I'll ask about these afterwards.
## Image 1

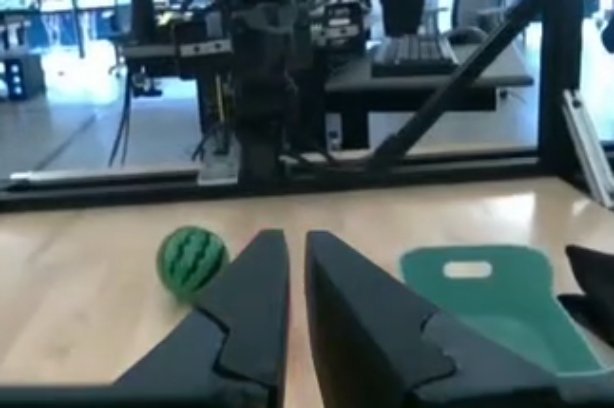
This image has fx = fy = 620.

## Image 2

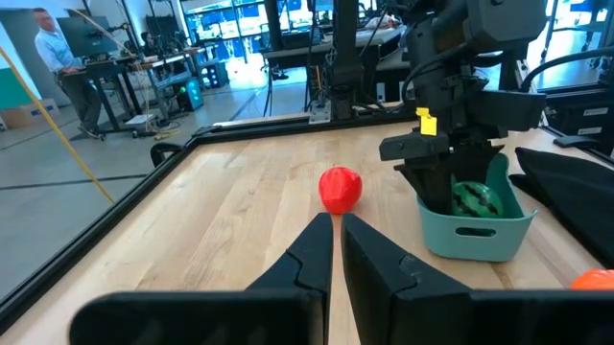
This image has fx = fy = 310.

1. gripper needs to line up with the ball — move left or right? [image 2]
right
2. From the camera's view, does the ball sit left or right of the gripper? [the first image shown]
left
